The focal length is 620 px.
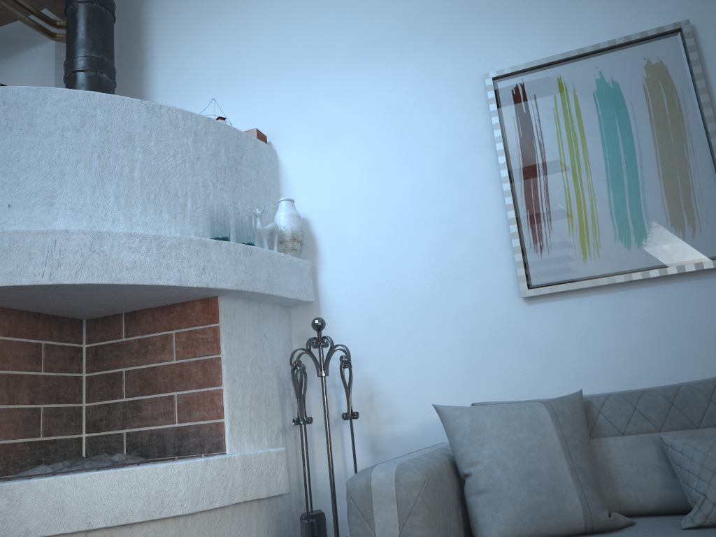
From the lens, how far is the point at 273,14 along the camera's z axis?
12.4 ft

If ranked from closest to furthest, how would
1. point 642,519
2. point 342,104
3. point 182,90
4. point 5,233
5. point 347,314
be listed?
point 642,519 < point 5,233 < point 347,314 < point 342,104 < point 182,90

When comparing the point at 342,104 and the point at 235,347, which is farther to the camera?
the point at 342,104

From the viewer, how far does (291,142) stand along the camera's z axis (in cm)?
358

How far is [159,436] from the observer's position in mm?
2853

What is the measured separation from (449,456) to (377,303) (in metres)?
1.17

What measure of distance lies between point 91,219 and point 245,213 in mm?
696

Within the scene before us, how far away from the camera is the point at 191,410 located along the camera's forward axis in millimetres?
2824

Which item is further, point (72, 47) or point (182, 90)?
point (182, 90)

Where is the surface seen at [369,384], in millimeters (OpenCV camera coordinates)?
(59, 587, 3146)

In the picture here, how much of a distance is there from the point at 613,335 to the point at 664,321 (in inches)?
8.7

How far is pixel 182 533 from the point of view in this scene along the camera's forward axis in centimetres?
251

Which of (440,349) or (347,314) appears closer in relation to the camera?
(440,349)

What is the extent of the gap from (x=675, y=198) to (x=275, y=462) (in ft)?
7.07

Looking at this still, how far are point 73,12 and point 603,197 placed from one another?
3.17 m

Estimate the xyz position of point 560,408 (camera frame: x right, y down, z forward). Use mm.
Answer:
(679, 470, 2080)

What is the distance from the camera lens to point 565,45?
3136mm

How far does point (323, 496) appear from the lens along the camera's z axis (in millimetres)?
3117

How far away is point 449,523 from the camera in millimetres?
1828

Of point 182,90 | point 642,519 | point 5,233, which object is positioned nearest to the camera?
point 642,519

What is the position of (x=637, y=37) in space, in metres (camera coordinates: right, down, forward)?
(1.34, -1.11, 2.98)

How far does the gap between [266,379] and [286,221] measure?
824 millimetres

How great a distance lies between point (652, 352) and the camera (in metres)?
2.74
